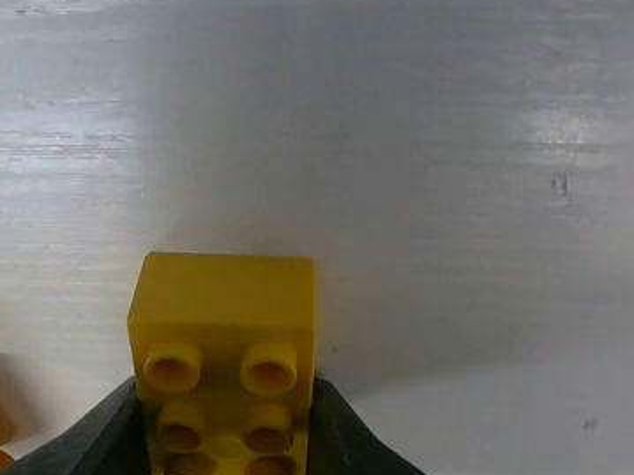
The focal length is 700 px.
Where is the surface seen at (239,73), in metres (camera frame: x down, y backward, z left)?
(-0.025, -0.107, 0.012)

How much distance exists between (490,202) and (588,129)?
0.060ft

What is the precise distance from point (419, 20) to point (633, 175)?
0.146ft

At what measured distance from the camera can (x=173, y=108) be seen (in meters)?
0.11

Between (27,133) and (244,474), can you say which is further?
(244,474)

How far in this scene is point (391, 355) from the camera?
139mm

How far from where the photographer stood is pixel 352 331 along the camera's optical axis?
0.14m

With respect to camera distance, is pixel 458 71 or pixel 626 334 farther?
pixel 626 334

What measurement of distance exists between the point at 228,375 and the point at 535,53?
0.07 meters

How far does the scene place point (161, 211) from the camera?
0.12 meters

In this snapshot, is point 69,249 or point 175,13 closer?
point 175,13

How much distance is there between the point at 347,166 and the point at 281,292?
0.077ft

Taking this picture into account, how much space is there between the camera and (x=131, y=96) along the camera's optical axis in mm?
109

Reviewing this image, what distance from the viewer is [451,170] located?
117mm

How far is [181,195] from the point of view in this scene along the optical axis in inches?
4.67

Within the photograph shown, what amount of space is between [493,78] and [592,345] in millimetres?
60

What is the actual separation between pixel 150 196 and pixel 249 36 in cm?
3.3

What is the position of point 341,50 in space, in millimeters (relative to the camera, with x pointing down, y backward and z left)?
(-27, -106, -3)

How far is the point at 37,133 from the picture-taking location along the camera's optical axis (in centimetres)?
11.2

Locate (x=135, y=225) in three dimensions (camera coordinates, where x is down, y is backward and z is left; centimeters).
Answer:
(-0.2, -12.2, 3.2)

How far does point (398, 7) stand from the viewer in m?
0.10
